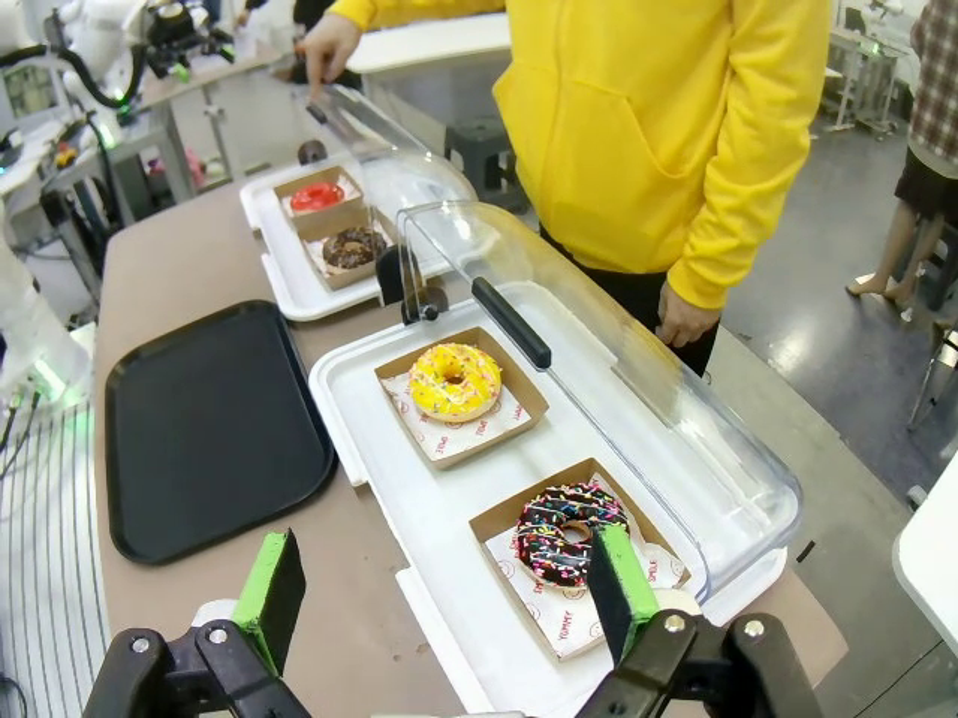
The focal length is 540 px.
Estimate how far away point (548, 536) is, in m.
0.416
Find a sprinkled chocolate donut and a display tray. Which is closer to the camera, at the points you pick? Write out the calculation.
Sprinkled chocolate donut: at (354, 247), depth ~ 73.9 cm
Display tray: at (430, 504), depth ~ 48.5 cm
Compare the depths: 48.5 < 73.9
Answer: display tray
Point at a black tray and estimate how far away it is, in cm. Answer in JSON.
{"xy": [217, 440], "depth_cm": 55.2}
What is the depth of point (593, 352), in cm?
40.4
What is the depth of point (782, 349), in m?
1.700
